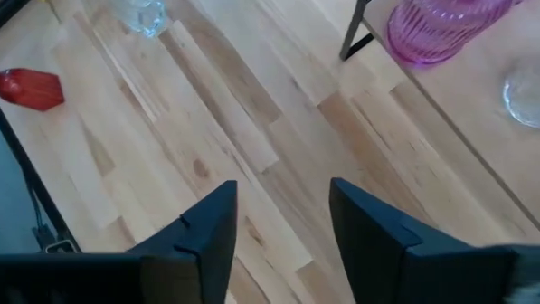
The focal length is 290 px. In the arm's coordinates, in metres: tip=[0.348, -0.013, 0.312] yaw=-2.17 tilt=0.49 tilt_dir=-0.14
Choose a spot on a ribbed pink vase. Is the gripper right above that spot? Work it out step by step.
Ribbed pink vase: pixel (450, 6)
Where the gripper would land: (316, 171)
Gap right in the image ≈ 0.091 m
Gap up in the image ≈ 0.106 m
Image right, in the arm's axes = (cos(yaw), sin(yaw)) = (cos(-2.17), sin(-2.17)) = (-0.564, -0.826)
Image up, in the arm's axes = (-sin(yaw), cos(yaw)) = (0.826, -0.564)
Move = gap right × image right + gap up × image up = 0.091 × (-0.564, -0.826) + 0.106 × (0.826, -0.564) = (0.036, -0.135) m
New position = tip + move = (0.348, -0.013) + (0.036, -0.135) = (0.384, -0.148) m
Distance to move = √(0.036² + (-0.135)²) = 0.140 m
Lined up (within 0.02 m)? 0.140 ≥ 0.02, so no
